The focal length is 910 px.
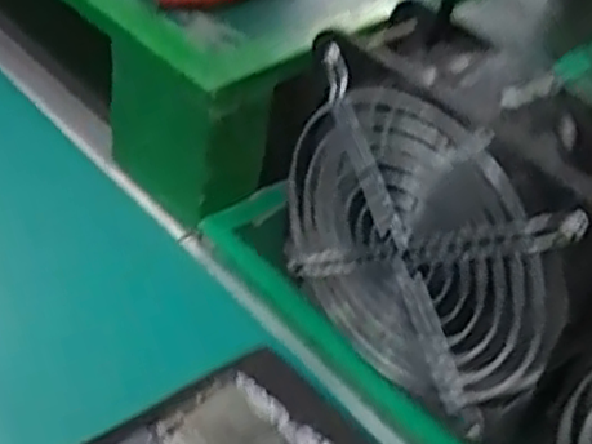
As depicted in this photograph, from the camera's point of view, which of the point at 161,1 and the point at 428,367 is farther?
the point at 161,1

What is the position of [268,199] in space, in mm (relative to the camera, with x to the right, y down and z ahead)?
(-16, -13, 522)

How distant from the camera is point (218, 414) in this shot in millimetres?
411

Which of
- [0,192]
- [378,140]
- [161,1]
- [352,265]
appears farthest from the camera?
[0,192]

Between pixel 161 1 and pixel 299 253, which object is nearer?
pixel 299 253

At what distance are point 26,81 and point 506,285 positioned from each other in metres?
0.511

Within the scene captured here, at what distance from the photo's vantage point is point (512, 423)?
1.282 feet

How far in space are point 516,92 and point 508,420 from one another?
136mm

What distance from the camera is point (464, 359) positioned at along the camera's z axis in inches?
15.38

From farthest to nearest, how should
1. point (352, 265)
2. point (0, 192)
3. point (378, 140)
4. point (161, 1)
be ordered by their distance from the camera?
1. point (0, 192)
2. point (161, 1)
3. point (352, 265)
4. point (378, 140)

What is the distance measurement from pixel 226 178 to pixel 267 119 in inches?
1.54

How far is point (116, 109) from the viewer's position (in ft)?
1.716

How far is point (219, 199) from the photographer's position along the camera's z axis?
0.508 metres

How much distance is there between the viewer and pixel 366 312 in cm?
42.7

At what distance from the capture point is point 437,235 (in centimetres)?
37.8

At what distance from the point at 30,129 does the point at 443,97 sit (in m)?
0.569

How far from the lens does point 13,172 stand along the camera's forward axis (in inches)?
35.25

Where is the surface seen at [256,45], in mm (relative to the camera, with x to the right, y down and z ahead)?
(-21, -89, 471)

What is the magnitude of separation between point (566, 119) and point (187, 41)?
0.198 meters

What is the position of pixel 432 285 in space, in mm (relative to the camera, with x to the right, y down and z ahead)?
(56, 27, 388)

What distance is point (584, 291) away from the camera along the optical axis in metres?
0.336

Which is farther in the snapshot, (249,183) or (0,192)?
(0,192)
